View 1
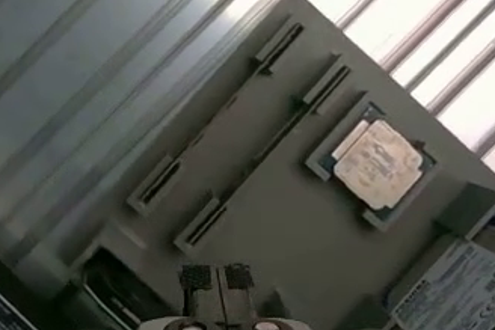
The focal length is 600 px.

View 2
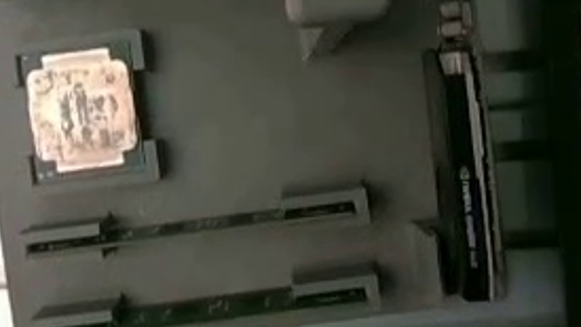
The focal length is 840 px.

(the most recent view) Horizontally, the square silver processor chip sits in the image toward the left.
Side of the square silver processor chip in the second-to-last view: right.
